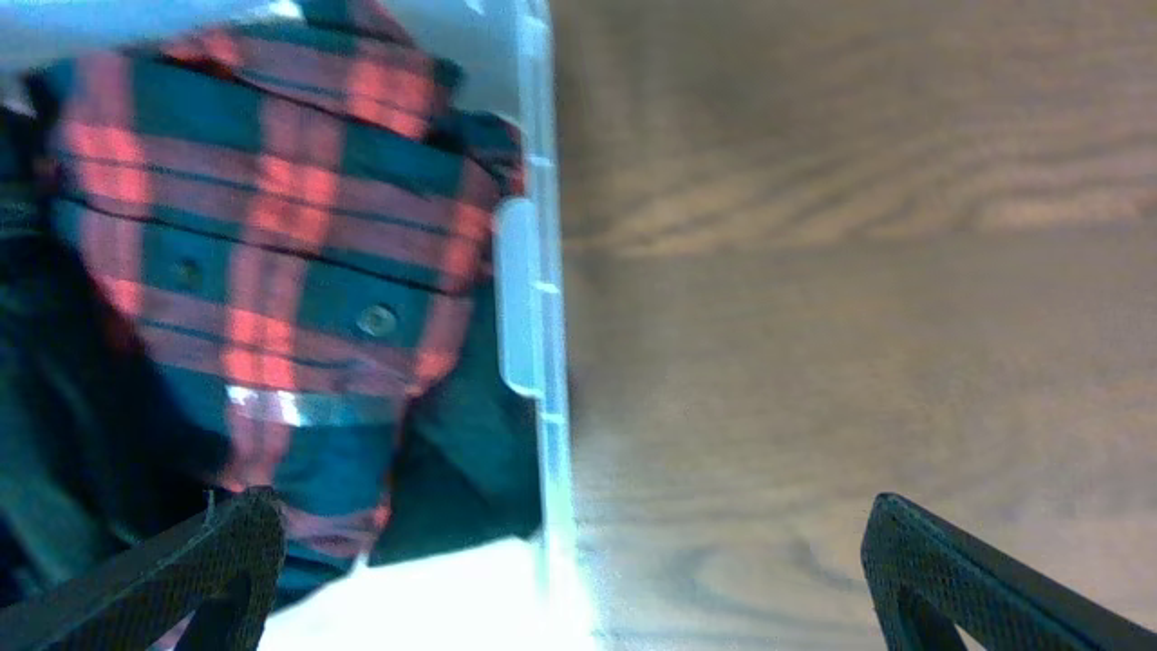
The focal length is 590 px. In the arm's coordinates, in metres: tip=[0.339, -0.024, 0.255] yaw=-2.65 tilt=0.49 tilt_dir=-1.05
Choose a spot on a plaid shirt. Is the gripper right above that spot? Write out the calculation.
Plaid shirt: pixel (282, 181)
Spot straight below the gripper: (581, 408)
Gap right in the image ≈ -0.113 m
Gap up in the image ≈ 0.096 m
Image right, in the arm's axes = (cos(yaw), sin(yaw)) = (cos(-2.65), sin(-2.65)) = (-0.882, -0.472)
Image up, in the arm's axes = (-sin(yaw), cos(yaw)) = (0.472, -0.882)
Move = gap right × image right + gap up × image up = -0.113 × (-0.882, -0.472) + 0.096 × (0.472, -0.882) = (0.145, -0.031) m
Target = tip + move = (0.339, -0.024) + (0.145, -0.031) = (0.484, -0.055) m
Distance to move = √(0.145² + (-0.031)²) = 0.148 m
Lined up (within 0.02 m)? 0.148 ≥ 0.02, so no
